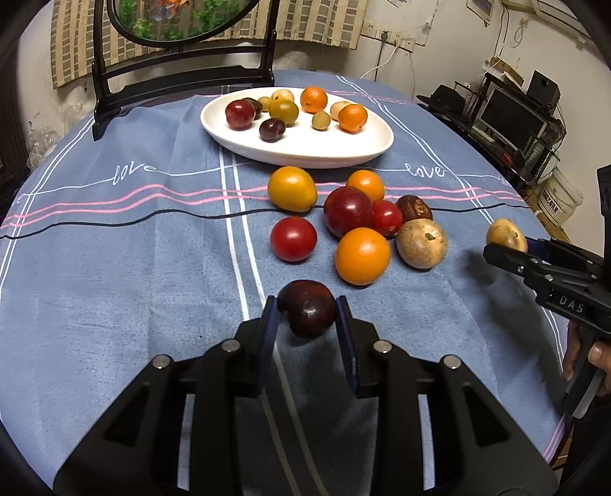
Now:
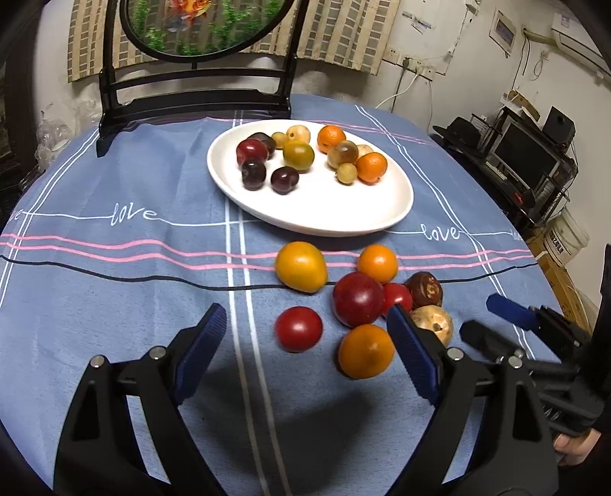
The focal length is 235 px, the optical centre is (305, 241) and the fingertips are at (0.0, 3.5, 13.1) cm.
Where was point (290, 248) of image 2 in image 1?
[280, 171]
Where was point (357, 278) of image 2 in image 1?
[346, 190]
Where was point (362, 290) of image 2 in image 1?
[352, 198]
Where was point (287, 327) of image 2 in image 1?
[282, 236]
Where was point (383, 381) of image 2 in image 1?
[384, 292]
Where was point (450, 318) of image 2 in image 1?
[441, 229]
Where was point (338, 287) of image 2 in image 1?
[329, 200]
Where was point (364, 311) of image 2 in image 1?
[355, 216]
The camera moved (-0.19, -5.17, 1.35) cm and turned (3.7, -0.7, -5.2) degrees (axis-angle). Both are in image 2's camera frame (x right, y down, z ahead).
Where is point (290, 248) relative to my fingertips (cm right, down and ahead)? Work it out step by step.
Same point in image 1: (280, 171)
Lens distortion: small
Without the rotation = (280, 171) rotated by (-3.7, 0.7, 5.2) degrees = (289, 185)
Parallax in y = 185 − 248 = -63 px
Pixels from centre = 185 − 241 = -56 px
Depth = (focal length × move down − pixels from centre × move ahead) / parallax = (235 × (-5.17) − (-56) × 1.35) / (-63) = (-1214.95 − (-75.6)) / (-63) = -1139.35 / (-63) = 18.1 cm
Right of the camera = (x − centre x) × depth / focal length = (290 − 305) × 18.1 / 235 = -1.2 cm
Down from the camera = (y − centre y) × depth / focal length = (248 − 241) × 18.1 / 235 = 0.5 cm
From the fingertips = (right, down, depth) − fingertips = (-1.2, 0.5, 18.1) − (0.0, 3.5, 13.1) = (-1.2, -3.0, 5.0) cm
Between the fingers? no
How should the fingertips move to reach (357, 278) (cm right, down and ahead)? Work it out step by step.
Same point in image 1: (346, 190)
Lens distortion: small
Without the rotation = (346, 190) rotated by (-3.7, 0.7, 5.2) degrees = (352, 210)
Parallax in y = 210 − 278 = -68 px
Pixels from centre = 210 − 241 = -31 px
Depth = (focal length × move down − pixels from centre × move ahead) / parallax = (235 × (-5.17) − (-31) × 1.35) / (-68) = (-1214.95 − (-41.85)) / (-68) = -1173.1 / (-68) = 17.3 cm
Right of the camera = (x − centre x) × depth / focal length = (357 − 305) × 17.3 / 235 = 3.8 cm
Down from the camera = (y − centre y) × depth / focal length = (278 − 241) × 17.3 / 235 = 2.7 cm
From the fingertips = (right, down, depth) − fingertips = (3.8, 2.7, 17.3) − (0.0, 3.5, 13.1) = (3.8, -0.8, 4.2) cm
Between the fingers? no
